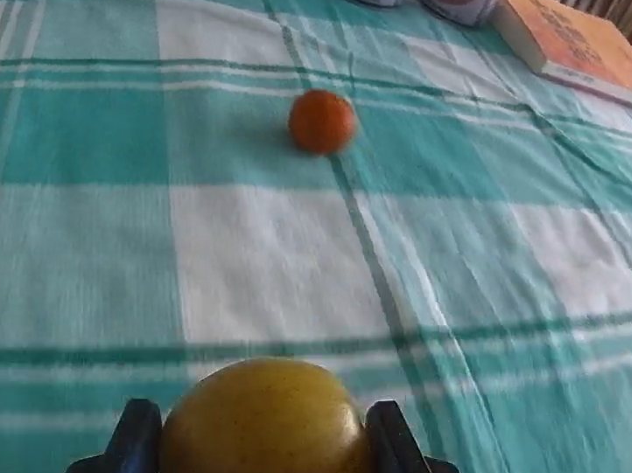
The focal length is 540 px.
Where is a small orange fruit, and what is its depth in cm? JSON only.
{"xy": [324, 122], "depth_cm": 23.9}
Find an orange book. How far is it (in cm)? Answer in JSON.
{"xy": [582, 51], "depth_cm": 39.7}
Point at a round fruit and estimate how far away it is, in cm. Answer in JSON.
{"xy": [267, 462], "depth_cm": 9.6}
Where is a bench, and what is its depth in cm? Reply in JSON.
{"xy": [57, 256], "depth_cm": 19.0}
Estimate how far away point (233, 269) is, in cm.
20.3
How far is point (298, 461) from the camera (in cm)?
9.6
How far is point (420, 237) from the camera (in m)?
0.235
